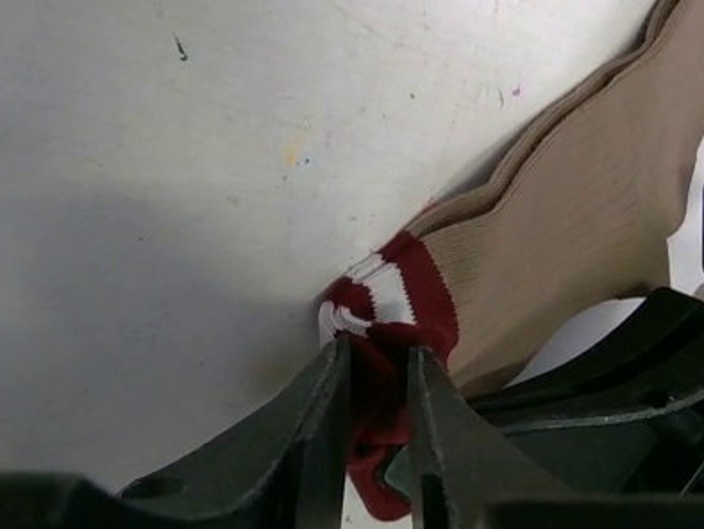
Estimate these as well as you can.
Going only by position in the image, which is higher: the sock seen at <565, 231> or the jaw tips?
In the image, the sock seen at <565, 231> appears higher than the jaw tips.
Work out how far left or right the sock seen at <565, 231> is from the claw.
Estimate: 5.6 centimeters to the right.
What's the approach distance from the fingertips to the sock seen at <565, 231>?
The sock seen at <565, 231>: 7.4 centimeters.
